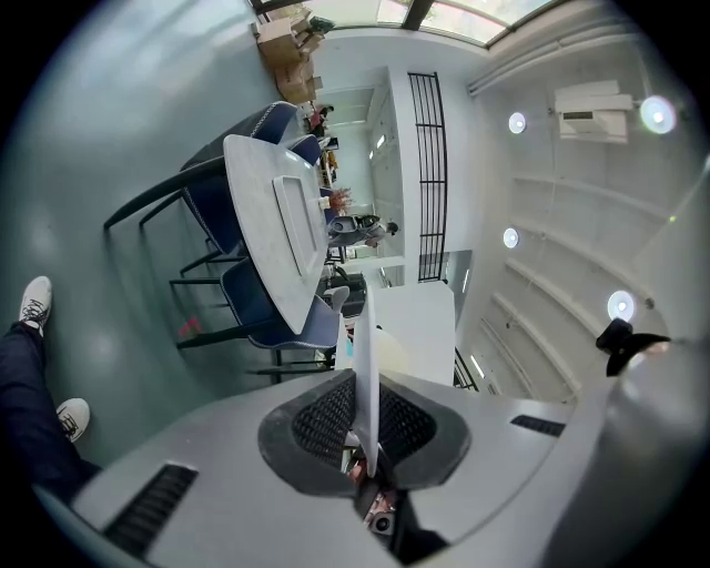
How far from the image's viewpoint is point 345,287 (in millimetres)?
2032

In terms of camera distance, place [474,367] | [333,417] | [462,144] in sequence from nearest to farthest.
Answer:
[333,417] < [462,144] < [474,367]

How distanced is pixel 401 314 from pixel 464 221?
3.276m

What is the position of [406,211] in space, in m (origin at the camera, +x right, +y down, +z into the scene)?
(1.297, -1.975, 4.143)

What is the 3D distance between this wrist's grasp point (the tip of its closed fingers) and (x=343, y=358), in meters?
1.282

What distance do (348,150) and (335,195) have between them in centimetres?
592.8

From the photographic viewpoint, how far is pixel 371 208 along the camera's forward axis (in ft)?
20.970

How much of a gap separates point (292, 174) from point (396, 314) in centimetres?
368.7

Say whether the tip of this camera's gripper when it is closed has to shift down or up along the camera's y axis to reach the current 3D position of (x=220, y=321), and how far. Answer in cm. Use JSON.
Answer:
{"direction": "down", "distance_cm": 17.8}

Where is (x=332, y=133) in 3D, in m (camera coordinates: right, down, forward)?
(-0.918, -5.528, 4.828)

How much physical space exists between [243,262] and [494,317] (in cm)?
689.1

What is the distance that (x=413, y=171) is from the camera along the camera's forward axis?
3.611 m

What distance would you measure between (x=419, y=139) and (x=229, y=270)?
15.795ft

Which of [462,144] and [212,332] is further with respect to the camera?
[462,144]

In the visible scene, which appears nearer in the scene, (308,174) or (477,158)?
(308,174)

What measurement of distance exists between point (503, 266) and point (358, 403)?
258.64 inches

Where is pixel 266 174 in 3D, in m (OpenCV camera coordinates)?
(-0.272, -0.333, 0.413)

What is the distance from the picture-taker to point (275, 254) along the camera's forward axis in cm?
45.5

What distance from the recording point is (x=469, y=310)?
5.522m

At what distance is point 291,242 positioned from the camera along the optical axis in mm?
556

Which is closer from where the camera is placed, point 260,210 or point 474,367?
point 260,210

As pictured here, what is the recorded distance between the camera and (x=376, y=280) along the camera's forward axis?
19.454ft

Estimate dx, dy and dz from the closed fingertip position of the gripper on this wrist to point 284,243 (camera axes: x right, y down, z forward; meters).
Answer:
(-0.251, -0.194, 0.414)

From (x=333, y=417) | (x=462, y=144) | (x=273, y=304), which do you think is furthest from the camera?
(x=462, y=144)

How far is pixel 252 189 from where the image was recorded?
0.344m

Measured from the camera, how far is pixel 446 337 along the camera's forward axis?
320.6 cm

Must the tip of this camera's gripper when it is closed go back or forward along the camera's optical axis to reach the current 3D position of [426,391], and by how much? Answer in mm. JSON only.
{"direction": "back", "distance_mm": 38}
